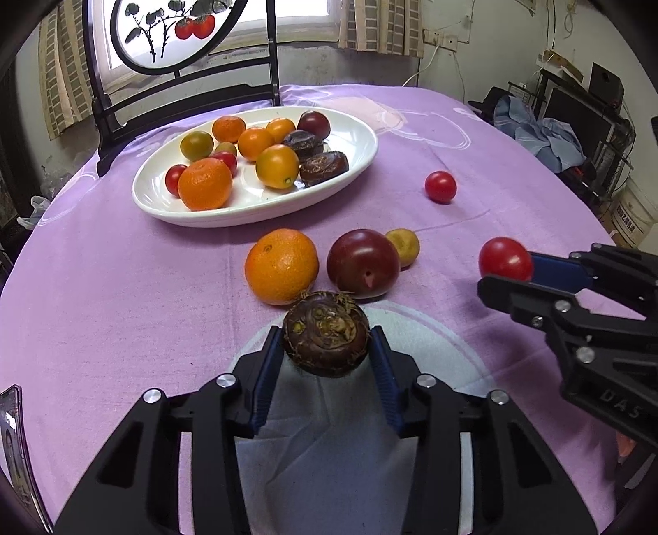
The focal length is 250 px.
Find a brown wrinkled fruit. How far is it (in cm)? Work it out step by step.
Location: (325, 329)
Endpoints: (283, 328), (368, 339)
Apparent size = √((368 - 283)² + (339 - 328)²) = 86 px
Physical size ≈ 3.9 cm
Depth = focal length × physical size / apparent size = 250 × 3.9 / 86 = 11.3 cm
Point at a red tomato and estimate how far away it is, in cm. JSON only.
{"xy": [503, 257], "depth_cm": 10.2}
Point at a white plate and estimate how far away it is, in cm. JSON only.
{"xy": [252, 207], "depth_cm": 14.8}
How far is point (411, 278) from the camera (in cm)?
15.9
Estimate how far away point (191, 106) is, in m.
0.333
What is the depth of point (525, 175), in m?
0.260
